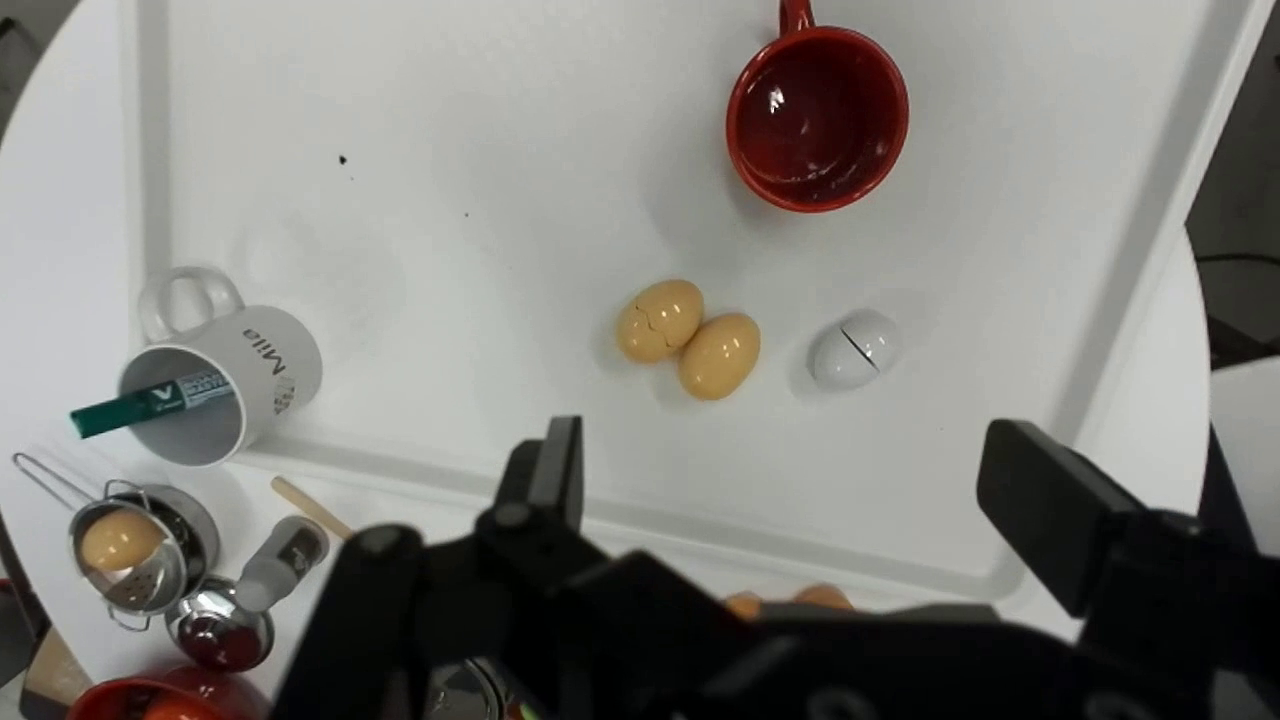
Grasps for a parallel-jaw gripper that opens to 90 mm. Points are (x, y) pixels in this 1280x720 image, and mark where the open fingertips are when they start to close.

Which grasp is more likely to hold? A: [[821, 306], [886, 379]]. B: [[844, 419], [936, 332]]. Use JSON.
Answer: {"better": "A", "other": "slips"}

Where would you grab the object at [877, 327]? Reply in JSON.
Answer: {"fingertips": [[828, 303], [878, 388]]}

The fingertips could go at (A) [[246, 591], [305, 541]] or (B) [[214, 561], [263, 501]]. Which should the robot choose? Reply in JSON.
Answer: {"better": "A", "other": "misses"}

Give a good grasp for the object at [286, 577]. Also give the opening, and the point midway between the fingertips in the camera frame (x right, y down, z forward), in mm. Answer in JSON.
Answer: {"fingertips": [[232, 531], [319, 605]], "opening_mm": 83, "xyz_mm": [-269, 155, 545]}

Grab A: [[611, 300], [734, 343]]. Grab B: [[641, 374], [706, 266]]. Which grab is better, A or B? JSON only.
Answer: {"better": "B", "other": "finger_hits_object"}

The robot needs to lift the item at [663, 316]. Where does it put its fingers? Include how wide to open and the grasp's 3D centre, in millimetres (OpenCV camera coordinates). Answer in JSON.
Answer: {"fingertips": [[675, 395], [709, 268]], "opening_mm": 89, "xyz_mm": [34, -18, 481]}

